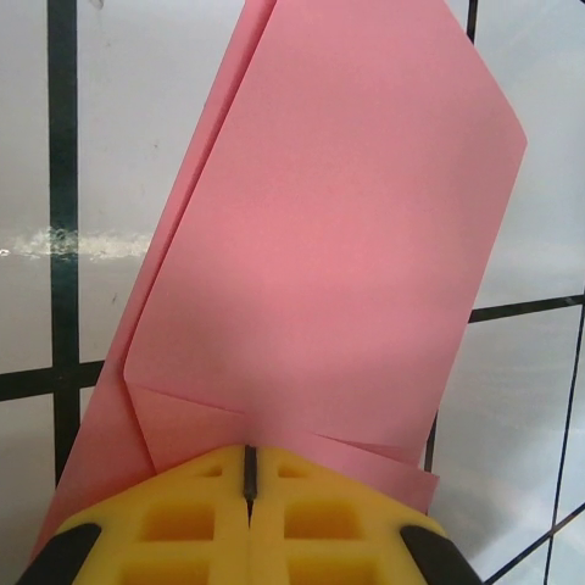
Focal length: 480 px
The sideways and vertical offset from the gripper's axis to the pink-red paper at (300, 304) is 0.01 metres right and 0.03 metres up.
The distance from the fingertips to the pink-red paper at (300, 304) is 0.03 metres.
